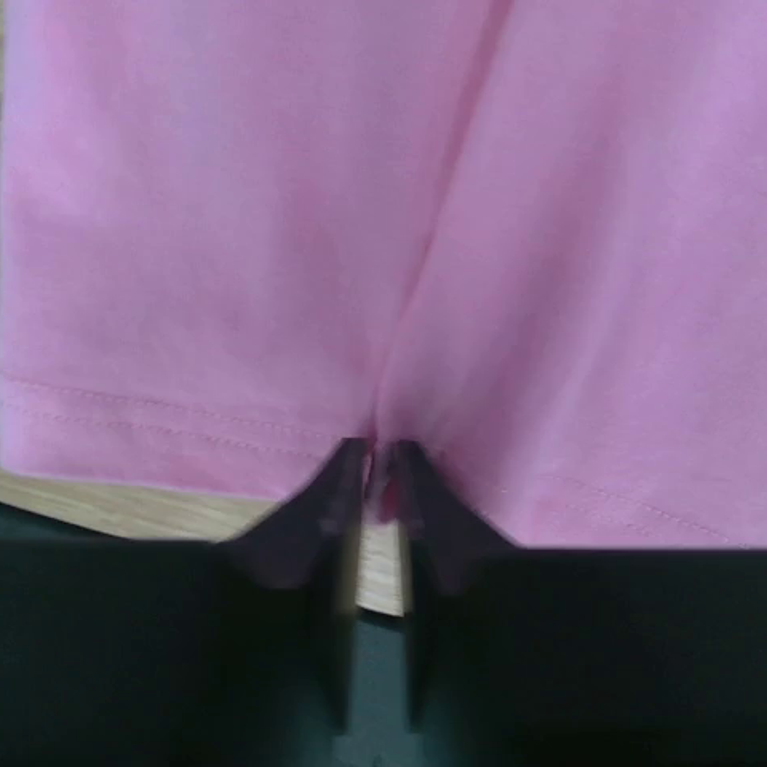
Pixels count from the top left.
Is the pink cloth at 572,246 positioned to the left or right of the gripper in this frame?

right

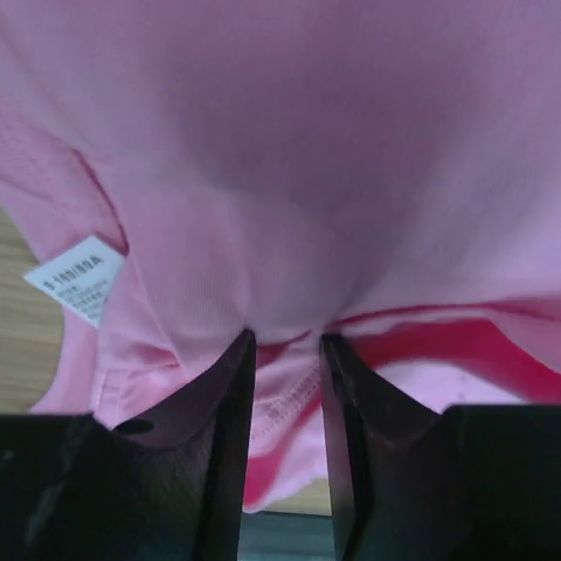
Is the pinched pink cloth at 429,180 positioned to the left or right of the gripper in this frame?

right

